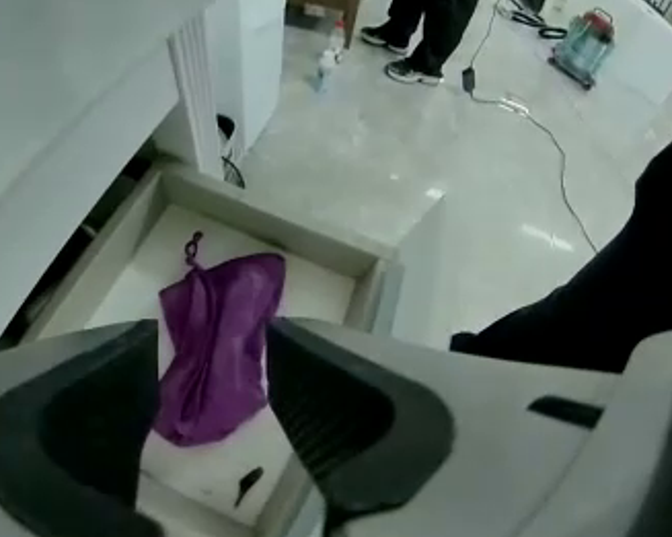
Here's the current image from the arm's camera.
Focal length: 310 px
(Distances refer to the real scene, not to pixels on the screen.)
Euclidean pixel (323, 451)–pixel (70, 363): 8.1 centimeters
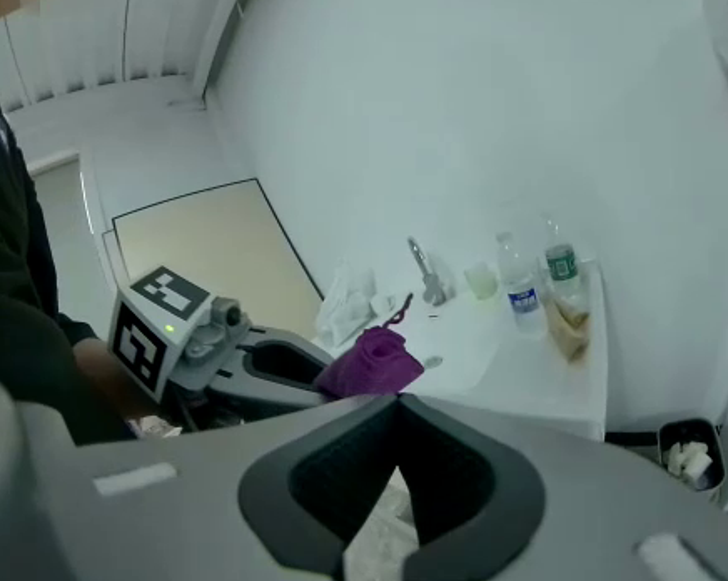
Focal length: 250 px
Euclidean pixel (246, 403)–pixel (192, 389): 3.8 centimeters
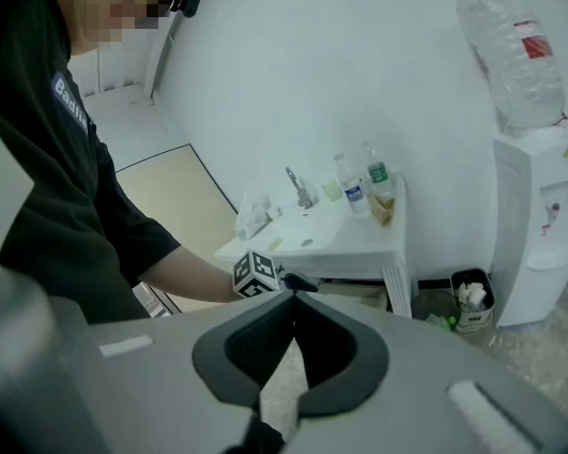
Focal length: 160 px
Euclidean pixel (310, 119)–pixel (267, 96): 29.8 centimeters
